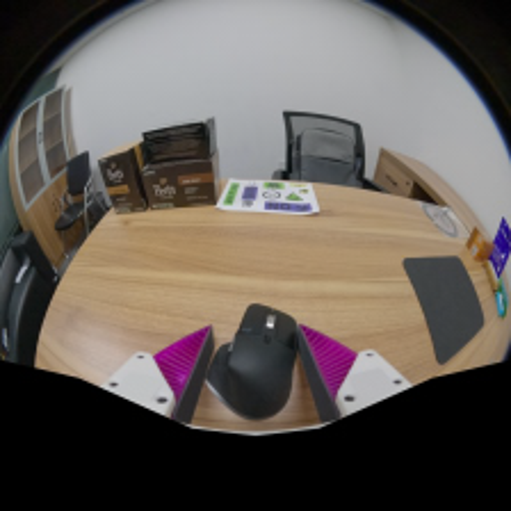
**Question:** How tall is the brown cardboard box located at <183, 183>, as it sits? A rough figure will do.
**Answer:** Roughly 9 centimetres.

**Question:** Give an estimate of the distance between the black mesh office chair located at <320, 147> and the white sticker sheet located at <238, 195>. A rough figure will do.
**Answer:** Roughly 54 centimetres.

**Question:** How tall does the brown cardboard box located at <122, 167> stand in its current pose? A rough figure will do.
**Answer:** Roughly 15 centimetres.

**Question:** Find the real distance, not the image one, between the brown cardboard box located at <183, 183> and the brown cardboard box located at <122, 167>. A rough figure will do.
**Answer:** Roughly 14 centimetres.

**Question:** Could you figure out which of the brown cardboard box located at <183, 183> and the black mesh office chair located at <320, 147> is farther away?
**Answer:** The black mesh office chair.

